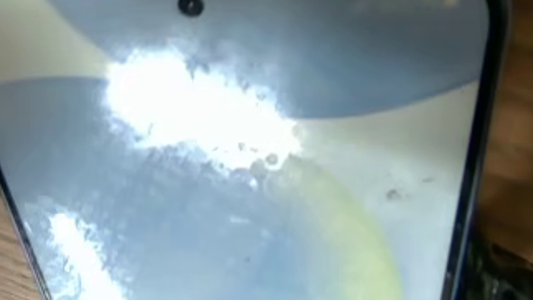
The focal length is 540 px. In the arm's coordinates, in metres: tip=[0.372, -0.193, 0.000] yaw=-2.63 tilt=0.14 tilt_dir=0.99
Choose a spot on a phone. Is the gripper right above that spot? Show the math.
Phone: at (232, 108)
Spot straight below the gripper: (193, 257)
Error right in the image: about 0.006 m
Error up in the image: about 0.032 m
Image right, in the arm's axes = (cos(yaw), sin(yaw)) = (cos(-2.63), sin(-2.63)) = (-0.872, -0.490)
Image up, in the arm's axes = (-sin(yaw), cos(yaw)) = (0.490, -0.872)
Move = error right * image right + error up * image up = 0.006 * (-0.872, -0.490) + 0.032 * (0.490, -0.872) = (0.010, -0.031) m
New position = tip + move = (0.372, -0.193) + (0.010, -0.031) = (0.382, -0.224) m
Distance to move = sqrt(0.010^2 + (-0.031)^2) = 0.033 m
Lined up (within 0.02 m)? 0.033 >= 0.02, so no
